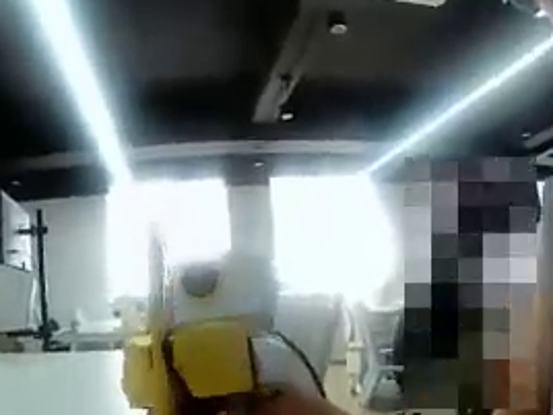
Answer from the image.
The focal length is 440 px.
The spot at (283, 178) and the spot at (75, 149): which one is nearer to the camera?
=> In the depth comparison of the spot at (283, 178) and the spot at (75, 149), the closer one is the spot at (75, 149).
Could you work out the distance between the spot at (283, 178) and the spot at (370, 48) in meters? Round it.
=> The distance from the spot at (283, 178) to the spot at (370, 48) is 2.6 m.
Identify the one closer to the camera: the spot at (388, 118) or the spot at (370, 48).
=> Between the spot at (388, 118) and the spot at (370, 48), the lens is nearest to the spot at (370, 48).
Determine the distance from the spot at (388, 118) to the spot at (353, 209). Give it in meters. Round it.
=> The Euclidean distance from the spot at (388, 118) to the spot at (353, 209) measures 1.4 m.
